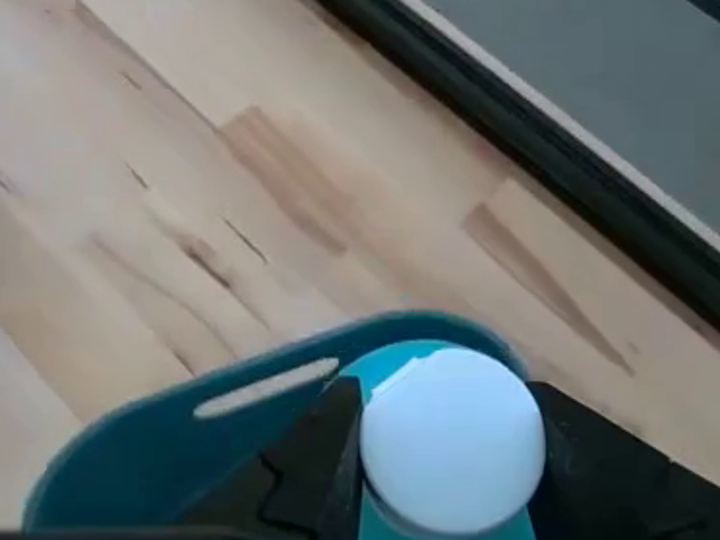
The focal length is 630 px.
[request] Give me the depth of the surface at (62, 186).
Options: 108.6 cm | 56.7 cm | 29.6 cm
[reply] 29.6 cm
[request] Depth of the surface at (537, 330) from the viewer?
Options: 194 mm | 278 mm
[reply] 278 mm
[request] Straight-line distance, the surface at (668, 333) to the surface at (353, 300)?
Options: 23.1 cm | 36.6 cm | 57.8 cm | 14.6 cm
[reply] 14.6 cm
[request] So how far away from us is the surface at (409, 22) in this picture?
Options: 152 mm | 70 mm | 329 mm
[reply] 329 mm
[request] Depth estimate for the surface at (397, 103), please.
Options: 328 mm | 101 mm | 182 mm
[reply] 328 mm
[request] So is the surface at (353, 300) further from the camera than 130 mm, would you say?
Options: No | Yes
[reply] Yes
